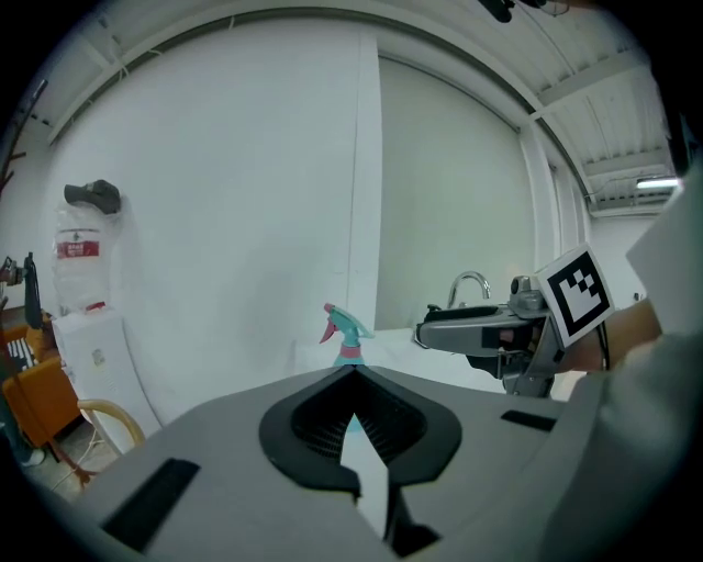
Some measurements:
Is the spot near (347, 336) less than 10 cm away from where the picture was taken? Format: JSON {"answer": false}
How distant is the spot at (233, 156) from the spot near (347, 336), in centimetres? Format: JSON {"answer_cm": 62.7}
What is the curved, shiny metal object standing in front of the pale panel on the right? It is a faucet.
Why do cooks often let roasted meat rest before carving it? Resting helps the meat keep more of its juices when it is cut.
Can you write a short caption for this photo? A gripper's wide-angle view of a bright white workspace.
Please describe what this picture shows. A fisheye view over a grey gripper shows a white-walled room with a teal and pink spray nozzle, a faucet, and another gripper device bearing a black and white square marker.
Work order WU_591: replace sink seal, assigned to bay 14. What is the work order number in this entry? The work order number is WU_591.
